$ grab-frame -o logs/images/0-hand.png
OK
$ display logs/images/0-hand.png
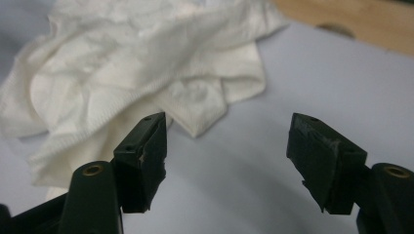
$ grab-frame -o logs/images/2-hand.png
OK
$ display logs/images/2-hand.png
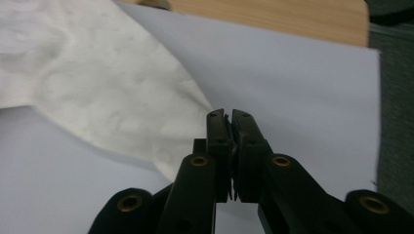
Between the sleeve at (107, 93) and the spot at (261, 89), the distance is 13.1 centimetres.
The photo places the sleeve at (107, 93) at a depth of 17.7 centimetres.
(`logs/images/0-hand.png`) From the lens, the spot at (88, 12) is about 26.7 centimetres away.
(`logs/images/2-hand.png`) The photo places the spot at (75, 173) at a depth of 16.9 centimetres.
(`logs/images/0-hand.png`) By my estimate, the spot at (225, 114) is 18.1 centimetres from the camera.
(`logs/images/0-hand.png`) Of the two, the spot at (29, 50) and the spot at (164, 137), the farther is the spot at (29, 50).
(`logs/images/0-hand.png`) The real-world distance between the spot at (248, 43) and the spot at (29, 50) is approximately 20.8 centimetres.
